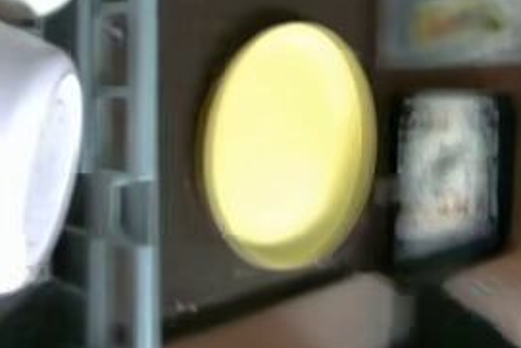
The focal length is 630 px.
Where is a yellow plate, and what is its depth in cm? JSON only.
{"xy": [287, 154], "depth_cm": 49.4}
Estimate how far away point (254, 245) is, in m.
0.467
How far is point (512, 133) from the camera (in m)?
0.792
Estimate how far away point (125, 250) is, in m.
0.292
